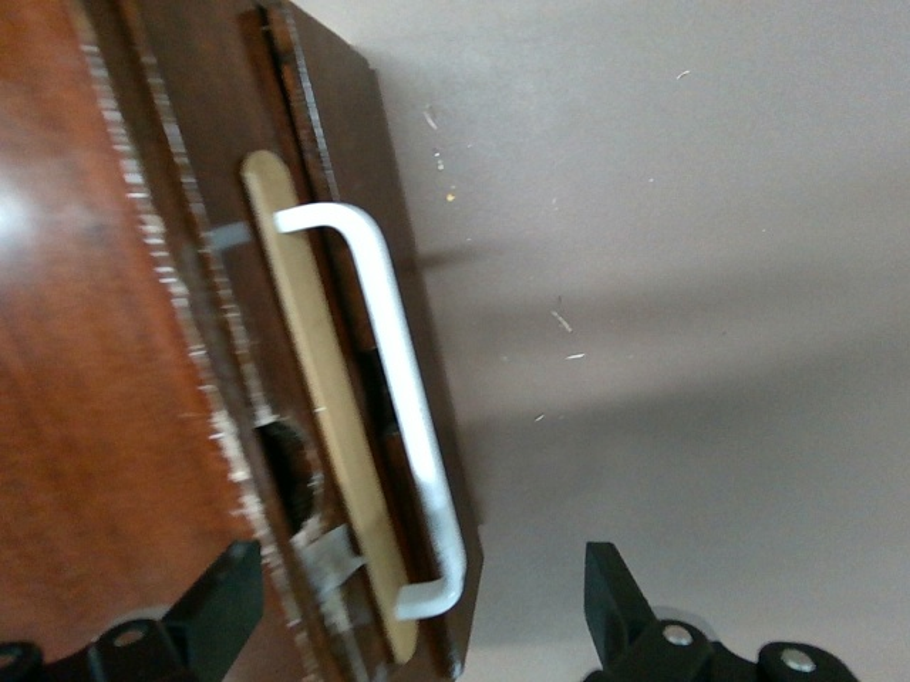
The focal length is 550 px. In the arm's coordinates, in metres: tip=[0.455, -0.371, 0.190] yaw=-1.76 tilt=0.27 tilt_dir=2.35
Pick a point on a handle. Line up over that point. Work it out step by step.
Handle: pixel (421, 600)
Where the gripper would land: (448, 481)
Offset right in the picture: about -0.012 m
Offset up in the picture: about -0.051 m
Picture right, in the arm's axes = (cos(yaw), sin(yaw)) = (cos(-1.76), sin(-1.76)) = (-0.188, -0.982)
Picture up, in the arm's axes = (-sin(yaw), cos(yaw)) = (0.982, -0.188)
Move = offset right * picture right + offset up * picture up = -0.012 * (-0.188, -0.982) + (-0.051) * (0.982, -0.188) = (-0.048, 0.021) m
Goal = tip + move = (0.455, -0.371) + (-0.048, 0.021) = (0.407, -0.350) m
Distance to move = sqrt((-0.048)^2 + 0.021^2) = 0.052 m
Lined up before moving (within 0.02 m)? 0.052 >= 0.02, so no
